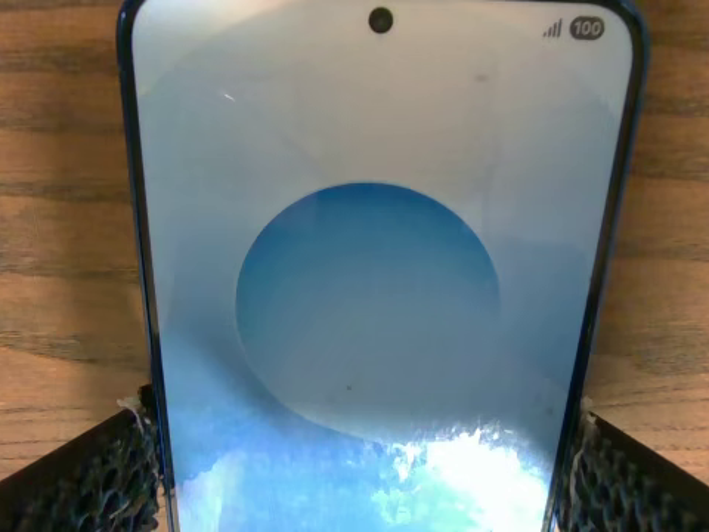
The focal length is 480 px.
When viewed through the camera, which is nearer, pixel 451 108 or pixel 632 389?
pixel 451 108

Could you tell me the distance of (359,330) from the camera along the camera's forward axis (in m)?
0.079

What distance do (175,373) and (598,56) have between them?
0.082 meters

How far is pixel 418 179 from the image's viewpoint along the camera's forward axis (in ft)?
0.232

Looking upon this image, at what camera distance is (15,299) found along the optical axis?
9.0 cm

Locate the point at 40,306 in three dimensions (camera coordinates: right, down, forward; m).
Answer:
(-0.058, 0.008, 0.090)

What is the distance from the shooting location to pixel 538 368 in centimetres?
8.1

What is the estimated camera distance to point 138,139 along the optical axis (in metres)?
0.072

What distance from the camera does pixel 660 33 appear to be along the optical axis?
0.236 ft

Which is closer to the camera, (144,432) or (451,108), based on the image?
(451,108)

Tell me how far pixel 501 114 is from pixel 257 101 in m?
0.035

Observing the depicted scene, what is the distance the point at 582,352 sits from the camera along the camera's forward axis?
0.080m

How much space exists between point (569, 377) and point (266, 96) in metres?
0.067

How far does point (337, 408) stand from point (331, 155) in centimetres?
4.3

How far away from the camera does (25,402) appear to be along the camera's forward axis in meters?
0.097

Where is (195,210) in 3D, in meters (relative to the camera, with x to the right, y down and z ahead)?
(-0.024, -0.008, 0.074)

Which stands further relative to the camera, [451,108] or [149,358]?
[149,358]

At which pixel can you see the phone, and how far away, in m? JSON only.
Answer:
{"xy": [378, 222], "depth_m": 0.073}
